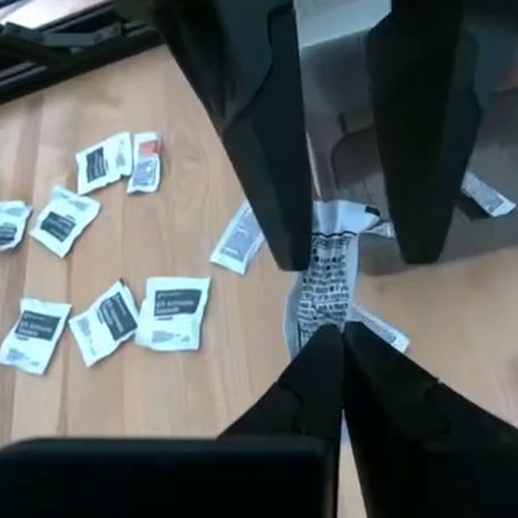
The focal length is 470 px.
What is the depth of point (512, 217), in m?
0.262
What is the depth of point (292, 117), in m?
0.094
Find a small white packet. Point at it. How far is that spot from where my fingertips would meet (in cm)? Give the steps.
Where the fingertips would meet: at (336, 342), depth: about 10.9 cm
Small white packet: at (29, 343), depth: about 36.1 cm
Forward = object depth - fingertip depth = 36.1 - 10.9 = 25.2 cm
Right of the fingertips: about -21.4 cm
Down from the fingertips: about 4.4 cm
Total distance = sqrt(forward^2 + right^2 + down^2) = sqrt(25.2^2 + (-21.4)^2 + 4.4^2) = 33.4 cm
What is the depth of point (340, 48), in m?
0.301
